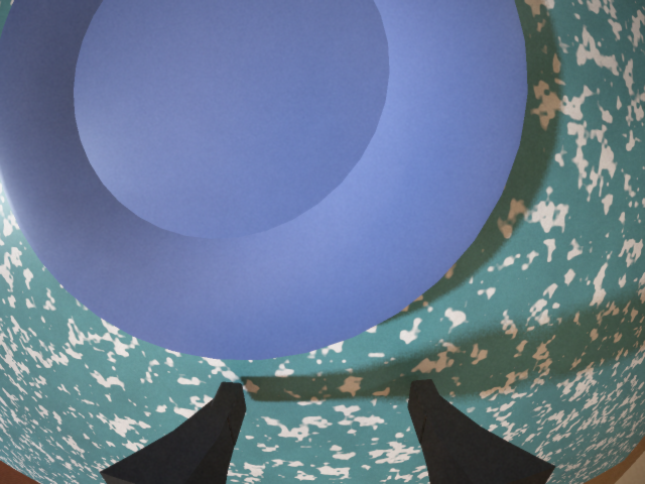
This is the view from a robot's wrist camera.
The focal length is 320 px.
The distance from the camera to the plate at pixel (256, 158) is 85 mm.
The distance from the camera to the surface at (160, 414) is 128 mm.
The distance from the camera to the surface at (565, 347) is 120 mm.
